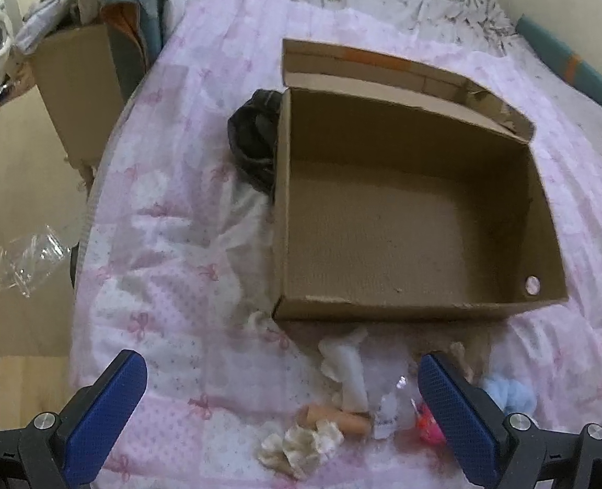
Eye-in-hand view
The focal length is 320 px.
more distant of the point at 67,293 / the point at 273,329: the point at 67,293
camera depth of the point at 457,197: 37.1 cm
range the point at 457,197 to the point at 161,337: 36.8 cm
estimated depth of the point at 208,214: 33.3 cm
less depth (the point at 212,297 vs the point at 382,400): the point at 382,400
